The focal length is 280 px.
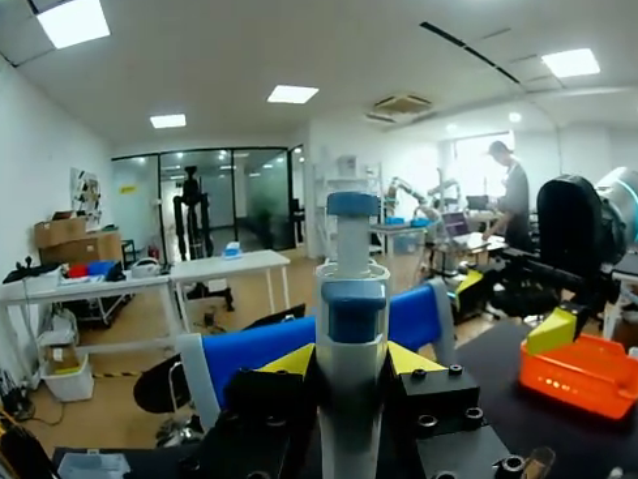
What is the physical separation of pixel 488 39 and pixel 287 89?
246.0 cm

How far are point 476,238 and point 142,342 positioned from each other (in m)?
2.881

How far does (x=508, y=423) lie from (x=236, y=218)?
19.222 ft

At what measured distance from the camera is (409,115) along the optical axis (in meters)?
4.478

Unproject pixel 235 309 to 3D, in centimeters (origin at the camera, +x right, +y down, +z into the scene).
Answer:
(-92.7, 76.5, 288.6)

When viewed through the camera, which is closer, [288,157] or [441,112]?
[441,112]

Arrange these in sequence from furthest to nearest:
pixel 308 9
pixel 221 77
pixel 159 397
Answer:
pixel 221 77 > pixel 308 9 > pixel 159 397

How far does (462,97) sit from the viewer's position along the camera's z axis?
10.758ft

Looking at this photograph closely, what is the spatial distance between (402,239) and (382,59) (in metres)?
3.483

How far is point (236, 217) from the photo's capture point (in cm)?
573.6

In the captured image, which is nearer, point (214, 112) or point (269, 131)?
point (214, 112)

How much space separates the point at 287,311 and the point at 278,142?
5261mm

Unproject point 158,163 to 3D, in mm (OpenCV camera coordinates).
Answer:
(-3390, -1561, 4948)

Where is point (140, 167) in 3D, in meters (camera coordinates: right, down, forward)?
(-3.807, -1.492, 4.825)

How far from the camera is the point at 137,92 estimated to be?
2.505m

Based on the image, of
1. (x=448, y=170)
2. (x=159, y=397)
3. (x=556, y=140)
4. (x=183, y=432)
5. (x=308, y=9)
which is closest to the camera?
(x=159, y=397)

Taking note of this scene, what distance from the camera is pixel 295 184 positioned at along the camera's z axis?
6.131m

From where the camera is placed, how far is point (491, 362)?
19.81 inches

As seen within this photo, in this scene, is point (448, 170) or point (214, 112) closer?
point (214, 112)

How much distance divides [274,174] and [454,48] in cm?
457.0

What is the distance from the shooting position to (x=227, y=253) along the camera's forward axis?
1906mm

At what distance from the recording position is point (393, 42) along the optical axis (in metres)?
2.060

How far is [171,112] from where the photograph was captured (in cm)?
349.1
